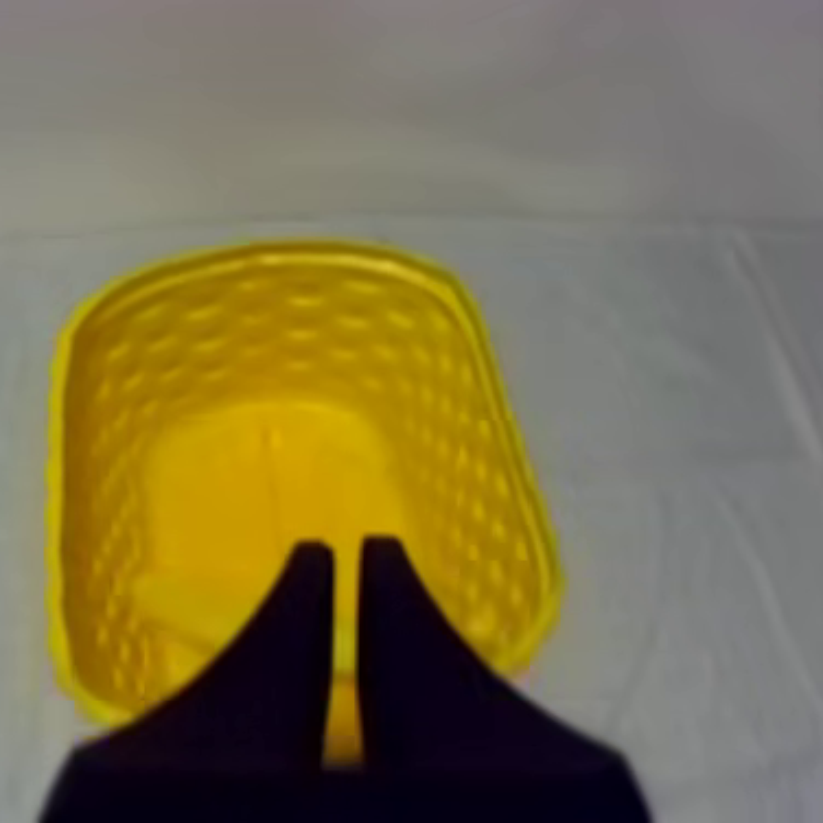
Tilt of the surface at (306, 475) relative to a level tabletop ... 1°
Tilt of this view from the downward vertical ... 35°
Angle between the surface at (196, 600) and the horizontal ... 36°
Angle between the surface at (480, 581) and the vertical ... 16°
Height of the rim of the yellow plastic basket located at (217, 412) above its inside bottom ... 106 mm
